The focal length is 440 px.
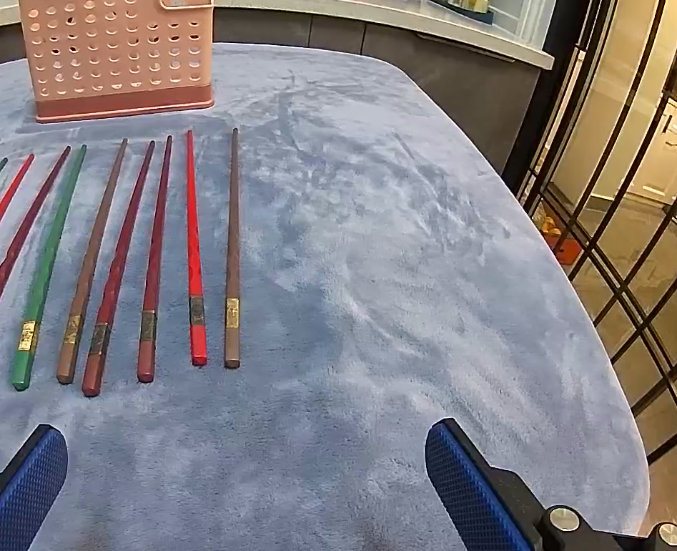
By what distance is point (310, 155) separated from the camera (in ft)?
1.170

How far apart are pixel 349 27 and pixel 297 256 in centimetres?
79.4

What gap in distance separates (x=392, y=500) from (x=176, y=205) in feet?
0.733

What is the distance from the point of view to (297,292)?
0.795ft

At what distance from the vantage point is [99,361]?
0.182 metres

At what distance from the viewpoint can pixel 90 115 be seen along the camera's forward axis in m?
0.360

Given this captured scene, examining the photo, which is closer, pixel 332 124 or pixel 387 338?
pixel 387 338

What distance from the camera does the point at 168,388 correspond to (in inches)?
7.27

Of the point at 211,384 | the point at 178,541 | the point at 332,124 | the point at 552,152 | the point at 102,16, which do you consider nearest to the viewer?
the point at 178,541

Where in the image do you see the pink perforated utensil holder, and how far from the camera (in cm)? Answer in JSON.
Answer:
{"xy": [118, 43], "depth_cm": 32.6}

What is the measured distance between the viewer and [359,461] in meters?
0.179

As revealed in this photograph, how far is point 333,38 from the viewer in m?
0.867

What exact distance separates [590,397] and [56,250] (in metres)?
0.338

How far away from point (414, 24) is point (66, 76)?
0.779 meters

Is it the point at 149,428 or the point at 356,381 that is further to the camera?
the point at 356,381

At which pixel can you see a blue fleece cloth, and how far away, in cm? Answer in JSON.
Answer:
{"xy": [389, 254], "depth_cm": 28.2}

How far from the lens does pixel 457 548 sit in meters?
0.158

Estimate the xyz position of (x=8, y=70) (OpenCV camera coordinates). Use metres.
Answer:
(-0.466, -0.323, 0.472)

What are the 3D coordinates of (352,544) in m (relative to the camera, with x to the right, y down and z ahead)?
(0.010, 0.105, 0.152)
